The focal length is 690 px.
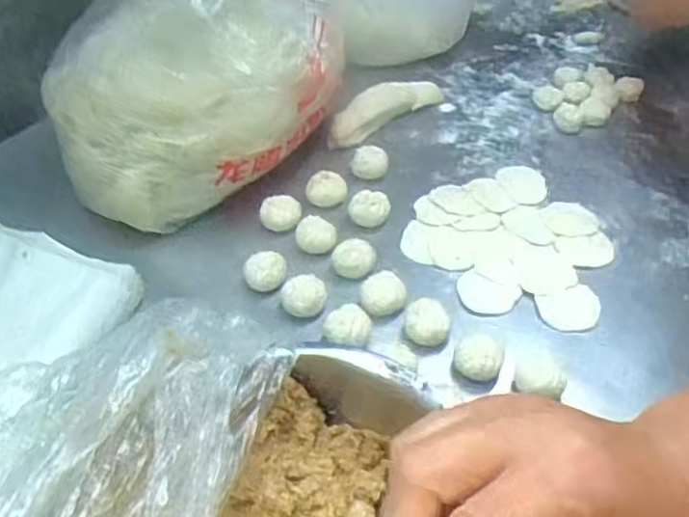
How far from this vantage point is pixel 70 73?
0.661m

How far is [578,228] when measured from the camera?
0.730 m

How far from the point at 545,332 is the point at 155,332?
358 mm

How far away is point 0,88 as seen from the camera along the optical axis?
83.7 cm

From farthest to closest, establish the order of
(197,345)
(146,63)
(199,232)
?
(199,232) > (146,63) > (197,345)

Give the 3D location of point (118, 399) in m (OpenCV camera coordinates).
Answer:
(-0.139, 0.087, 0.422)

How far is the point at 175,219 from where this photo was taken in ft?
2.339

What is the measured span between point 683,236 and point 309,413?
1.503 ft

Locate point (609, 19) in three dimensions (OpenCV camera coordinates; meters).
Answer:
(0.394, -0.355, 1.021)

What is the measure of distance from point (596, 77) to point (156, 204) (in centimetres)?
58.7

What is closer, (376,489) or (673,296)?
(376,489)

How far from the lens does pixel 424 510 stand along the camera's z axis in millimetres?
217

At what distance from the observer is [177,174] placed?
0.680 m

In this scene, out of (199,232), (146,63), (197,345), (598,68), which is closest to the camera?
(197,345)

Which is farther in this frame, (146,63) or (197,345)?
(146,63)

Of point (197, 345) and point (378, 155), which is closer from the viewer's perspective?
point (197, 345)

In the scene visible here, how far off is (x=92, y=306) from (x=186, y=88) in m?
0.216

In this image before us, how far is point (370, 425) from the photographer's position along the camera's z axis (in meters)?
0.517

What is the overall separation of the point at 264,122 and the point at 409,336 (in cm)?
25.0

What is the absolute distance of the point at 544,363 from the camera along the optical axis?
0.602 meters

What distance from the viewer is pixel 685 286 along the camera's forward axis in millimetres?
672

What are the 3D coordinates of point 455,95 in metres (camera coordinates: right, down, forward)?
(0.145, -0.214, 0.900)

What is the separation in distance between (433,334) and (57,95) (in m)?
0.427
